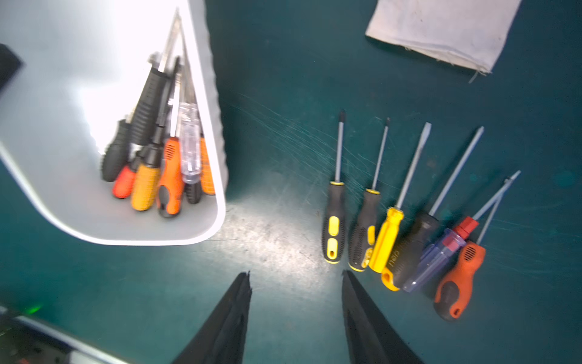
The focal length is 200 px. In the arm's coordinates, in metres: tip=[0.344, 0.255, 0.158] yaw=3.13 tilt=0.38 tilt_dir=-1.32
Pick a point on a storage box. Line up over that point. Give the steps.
Storage box: at (56, 103)
Going straight down, the gripper lands at: (307, 210)
Gap right in the picture ≈ -0.278 m
Gap up in the picture ≈ 0.110 m
Picture right, in the arm's axes = (cos(yaw), sin(yaw)) = (cos(3.13), sin(3.13)) = (-1.000, 0.012)
Picture up, in the arm's axes = (-sin(yaw), cos(yaw)) = (-0.012, -1.000)
Move = gap right × picture right + gap up × picture up = -0.278 × (-1.000, 0.012) + 0.110 × (-0.012, -1.000) = (0.277, -0.113) m
Target = tip + move = (0.344, 0.255) + (0.277, -0.113) = (0.621, 0.142) m
Length of the move = √(0.277² + (-0.113)²) = 0.299 m
Lined up to begin with (within 0.02 m)? 0.299 ≥ 0.02, so no
